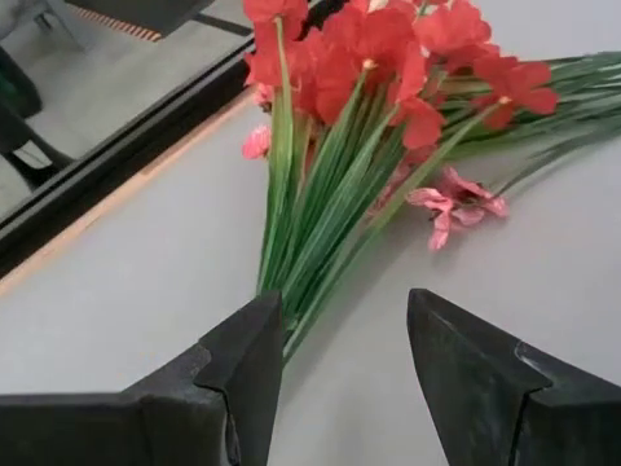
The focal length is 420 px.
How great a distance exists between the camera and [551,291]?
153 millimetres

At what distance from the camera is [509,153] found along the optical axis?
0.19m

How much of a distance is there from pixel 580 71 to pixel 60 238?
279 mm

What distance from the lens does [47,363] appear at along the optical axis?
0.19 meters

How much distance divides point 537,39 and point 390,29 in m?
0.15

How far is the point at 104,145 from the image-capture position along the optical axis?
0.25 metres

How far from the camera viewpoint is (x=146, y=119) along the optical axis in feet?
0.86

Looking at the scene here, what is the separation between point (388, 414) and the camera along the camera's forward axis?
141 mm

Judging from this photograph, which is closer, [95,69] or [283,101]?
[283,101]

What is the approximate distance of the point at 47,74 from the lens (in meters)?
2.49

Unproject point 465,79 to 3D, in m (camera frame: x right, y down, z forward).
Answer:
(0.063, -0.062, 0.171)

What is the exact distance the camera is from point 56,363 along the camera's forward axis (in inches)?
7.28

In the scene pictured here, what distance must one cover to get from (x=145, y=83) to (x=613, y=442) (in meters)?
2.38

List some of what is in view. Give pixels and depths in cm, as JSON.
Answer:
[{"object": "red spray", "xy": [387, 58], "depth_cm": 14.8}, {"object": "pink blossom", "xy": [454, 209], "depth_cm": 18.0}]

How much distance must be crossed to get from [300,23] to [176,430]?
7.36 inches

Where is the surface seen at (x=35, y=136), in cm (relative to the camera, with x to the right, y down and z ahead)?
(-110.8, -38.8, 166.8)

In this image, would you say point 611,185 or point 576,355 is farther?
point 611,185

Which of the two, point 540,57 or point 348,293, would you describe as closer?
point 348,293
